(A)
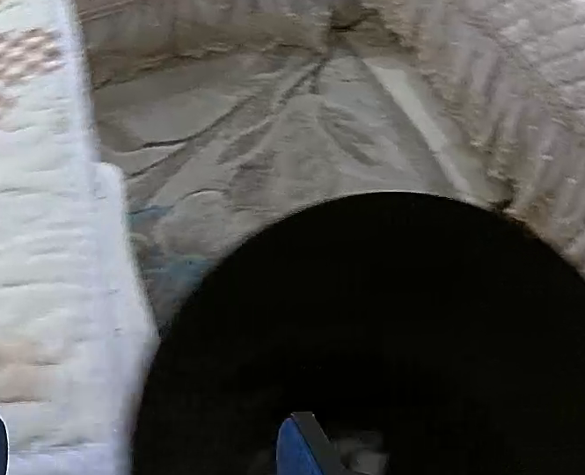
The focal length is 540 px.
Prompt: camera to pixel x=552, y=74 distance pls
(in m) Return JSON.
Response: {"value_m": 0.590}

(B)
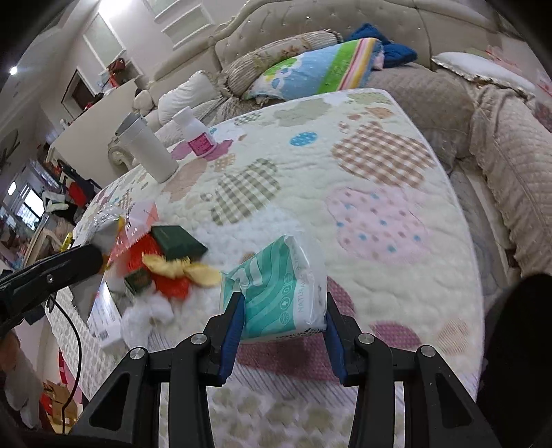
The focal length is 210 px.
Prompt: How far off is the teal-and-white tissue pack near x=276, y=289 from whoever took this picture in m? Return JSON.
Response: {"value_m": 0.099}

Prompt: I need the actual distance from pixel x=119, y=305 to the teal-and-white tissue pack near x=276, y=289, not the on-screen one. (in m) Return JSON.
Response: {"value_m": 0.277}

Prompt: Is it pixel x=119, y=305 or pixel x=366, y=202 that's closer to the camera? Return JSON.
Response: {"value": "pixel x=366, y=202"}

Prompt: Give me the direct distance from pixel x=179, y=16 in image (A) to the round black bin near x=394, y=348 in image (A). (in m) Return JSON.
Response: {"value_m": 0.909}

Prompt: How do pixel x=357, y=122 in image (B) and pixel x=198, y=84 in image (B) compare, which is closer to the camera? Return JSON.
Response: {"value": "pixel x=357, y=122 in image (B)"}

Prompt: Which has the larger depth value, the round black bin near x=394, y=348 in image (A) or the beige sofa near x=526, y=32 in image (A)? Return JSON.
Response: {"value": "beige sofa"}

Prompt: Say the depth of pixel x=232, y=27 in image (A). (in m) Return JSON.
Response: {"value_m": 1.026}

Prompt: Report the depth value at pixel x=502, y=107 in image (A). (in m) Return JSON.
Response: {"value_m": 0.725}

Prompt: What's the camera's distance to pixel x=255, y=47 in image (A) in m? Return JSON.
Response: {"value_m": 1.075}

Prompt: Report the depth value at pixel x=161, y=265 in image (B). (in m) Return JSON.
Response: {"value_m": 0.190}

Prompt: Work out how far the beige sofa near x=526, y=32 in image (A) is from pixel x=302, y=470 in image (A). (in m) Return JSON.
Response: {"value_m": 0.683}

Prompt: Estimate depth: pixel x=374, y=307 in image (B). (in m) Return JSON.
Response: {"value_m": 0.136}

